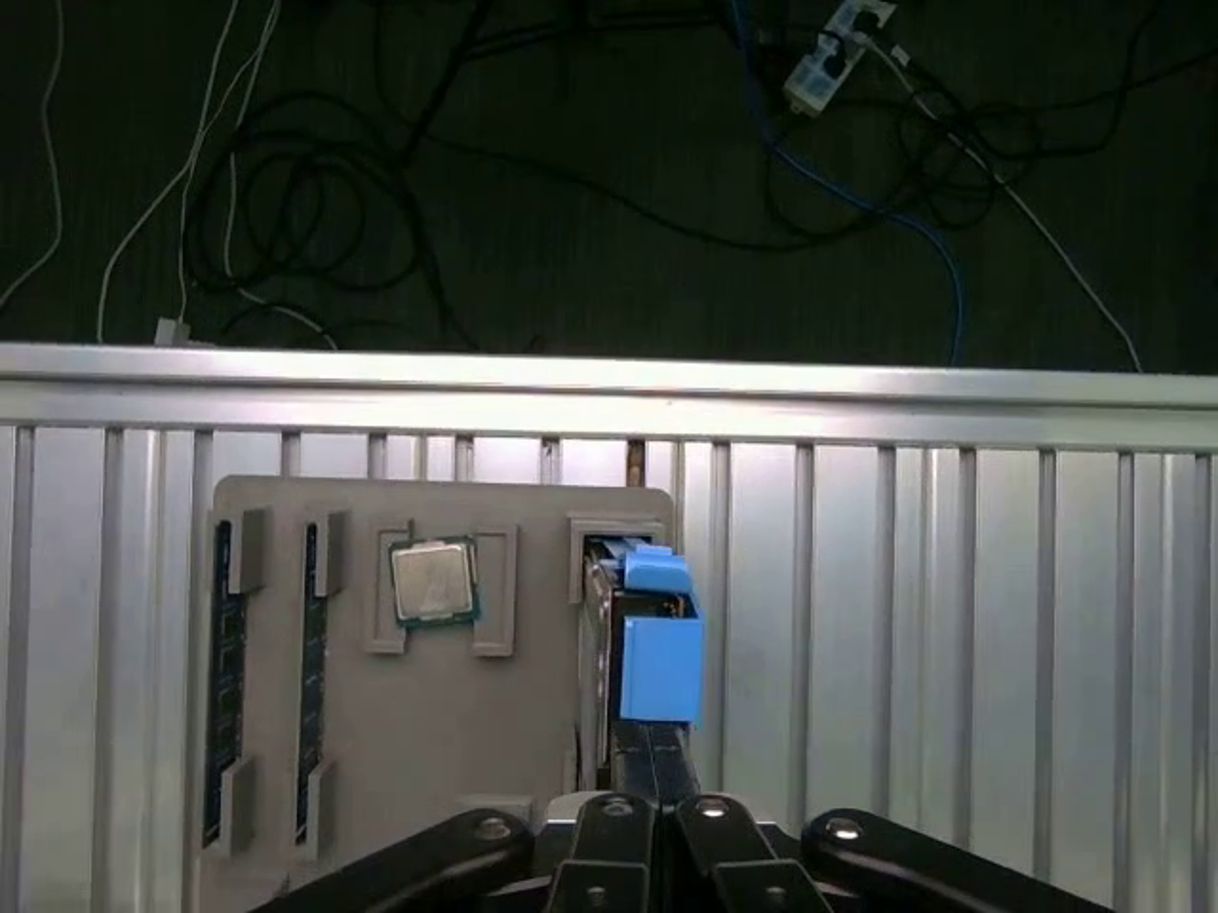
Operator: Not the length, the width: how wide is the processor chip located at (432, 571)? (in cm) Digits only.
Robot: 3.5
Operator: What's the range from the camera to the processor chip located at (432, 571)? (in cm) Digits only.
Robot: 32.8
